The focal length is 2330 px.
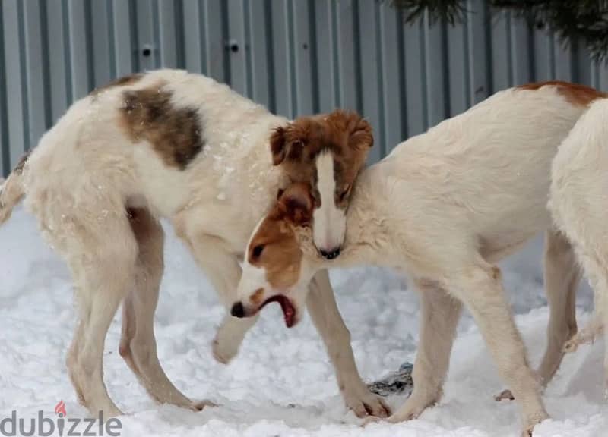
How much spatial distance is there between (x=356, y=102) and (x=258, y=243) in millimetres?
9326

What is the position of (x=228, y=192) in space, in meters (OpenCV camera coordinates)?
(-0.39, -0.13, 11.87)

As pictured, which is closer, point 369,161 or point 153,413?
point 153,413

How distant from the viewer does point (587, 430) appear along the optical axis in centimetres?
919

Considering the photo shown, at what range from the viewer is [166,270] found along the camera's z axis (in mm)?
18630

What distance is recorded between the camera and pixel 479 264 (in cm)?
1065

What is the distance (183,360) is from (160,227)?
7.48 ft

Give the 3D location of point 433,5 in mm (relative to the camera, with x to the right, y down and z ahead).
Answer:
(817, -1344, 14672)

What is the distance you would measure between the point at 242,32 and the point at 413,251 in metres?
9.52

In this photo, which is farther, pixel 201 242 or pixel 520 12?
pixel 520 12

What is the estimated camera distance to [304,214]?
1093cm

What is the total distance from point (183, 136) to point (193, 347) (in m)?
3.91

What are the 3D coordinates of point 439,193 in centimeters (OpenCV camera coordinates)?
(63, -12, 1088)

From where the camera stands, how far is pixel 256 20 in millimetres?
19935

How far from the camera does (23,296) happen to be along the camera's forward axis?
1780cm

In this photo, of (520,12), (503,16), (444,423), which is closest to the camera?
(444,423)

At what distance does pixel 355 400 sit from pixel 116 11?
27.9 ft

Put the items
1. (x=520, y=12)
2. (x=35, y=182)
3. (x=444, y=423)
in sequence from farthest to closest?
(x=520, y=12)
(x=35, y=182)
(x=444, y=423)

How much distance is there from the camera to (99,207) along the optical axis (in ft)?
40.1

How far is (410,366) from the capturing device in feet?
45.7

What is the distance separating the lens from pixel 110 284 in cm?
1227

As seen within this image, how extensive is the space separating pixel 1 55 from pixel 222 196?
870 cm
